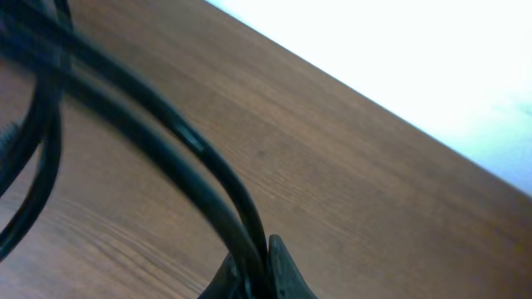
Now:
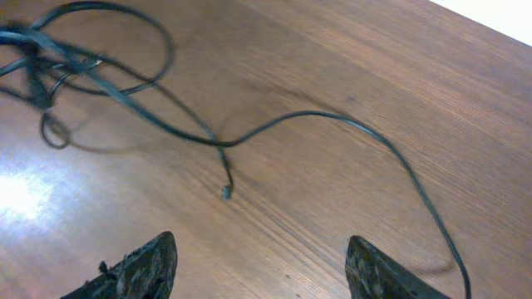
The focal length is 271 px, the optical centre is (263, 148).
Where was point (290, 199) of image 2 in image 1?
[202, 260]
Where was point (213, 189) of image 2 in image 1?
[111, 256]
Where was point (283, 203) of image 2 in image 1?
[195, 265]
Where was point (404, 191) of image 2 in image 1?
[312, 241]
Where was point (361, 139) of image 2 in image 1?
[272, 192]
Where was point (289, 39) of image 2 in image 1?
[202, 93]
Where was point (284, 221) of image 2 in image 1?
[196, 285]
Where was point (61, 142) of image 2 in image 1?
out of view
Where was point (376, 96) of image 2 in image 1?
[284, 151]
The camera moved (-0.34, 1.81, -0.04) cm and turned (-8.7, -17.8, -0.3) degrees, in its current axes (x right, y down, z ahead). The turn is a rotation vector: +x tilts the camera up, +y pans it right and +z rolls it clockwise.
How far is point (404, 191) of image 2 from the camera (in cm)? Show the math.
In image 1: (312, 241)
Lens distortion: small
Without the rotation = (312, 241) rotated by (8.7, 17.8, 0.3) degrees = (403, 205)
Shift in y = 205 - 191 = 14 px
Pixels from centre = 205 - 148 = 57 px
Depth = (focal length × move down - pixels from centre × move ahead) / shift = (271 × 1.81 - 57 × (-0.04)) / 14 = (490.51 - (-2.28)) / 14 = 492.79 / 14 = 35.2 cm
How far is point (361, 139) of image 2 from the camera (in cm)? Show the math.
In image 1: (272, 192)
Lens distortion: small
Without the rotation = (272, 192) rotated by (8.7, 17.8, 0.3) degrees = (359, 152)
Shift in y = 152 - 139 = 13 px
Pixels from centre = 152 - 148 = 4 px
Depth = (focal length × move down - pixels from centre × move ahead) / shift = (271 × 1.81 - 4 × (-0.04)) / 13 = (490.51 - (-0.16)) / 13 = 490.67 / 13 = 37.7 cm
